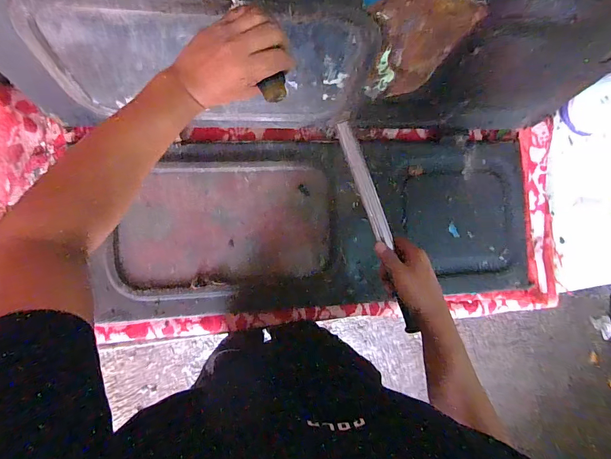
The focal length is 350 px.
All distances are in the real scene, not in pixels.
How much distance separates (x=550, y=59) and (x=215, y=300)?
80.7 centimetres

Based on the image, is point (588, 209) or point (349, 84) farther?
point (588, 209)

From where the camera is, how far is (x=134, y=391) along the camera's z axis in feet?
4.265

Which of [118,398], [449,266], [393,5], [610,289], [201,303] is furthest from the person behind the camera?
[610,289]

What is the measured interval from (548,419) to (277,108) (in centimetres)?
181.7

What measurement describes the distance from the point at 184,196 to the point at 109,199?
1.211 ft

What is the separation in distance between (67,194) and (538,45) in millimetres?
807

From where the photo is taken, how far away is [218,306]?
727mm

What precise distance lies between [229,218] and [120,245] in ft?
0.695

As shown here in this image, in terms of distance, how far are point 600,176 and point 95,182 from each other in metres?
1.122

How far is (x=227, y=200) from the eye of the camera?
72.2 cm

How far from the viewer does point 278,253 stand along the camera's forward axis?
2.460ft

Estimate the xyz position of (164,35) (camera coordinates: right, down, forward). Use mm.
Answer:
(-187, -257, 462)

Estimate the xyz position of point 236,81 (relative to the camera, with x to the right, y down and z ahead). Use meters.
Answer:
(-0.070, -0.149, 0.352)

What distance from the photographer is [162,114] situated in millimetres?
368

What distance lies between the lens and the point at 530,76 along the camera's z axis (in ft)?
2.320

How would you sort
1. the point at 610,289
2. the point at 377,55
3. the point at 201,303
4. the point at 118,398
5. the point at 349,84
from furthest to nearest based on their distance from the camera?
the point at 610,289, the point at 118,398, the point at 201,303, the point at 349,84, the point at 377,55

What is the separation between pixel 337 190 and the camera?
2.503 ft

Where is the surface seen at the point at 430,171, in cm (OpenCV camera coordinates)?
(28.6, -13.4, 80.4)

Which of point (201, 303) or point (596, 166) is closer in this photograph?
point (201, 303)

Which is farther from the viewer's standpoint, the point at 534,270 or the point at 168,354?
the point at 168,354

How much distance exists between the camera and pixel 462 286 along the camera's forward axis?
83.7cm

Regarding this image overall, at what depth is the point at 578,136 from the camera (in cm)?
89.6
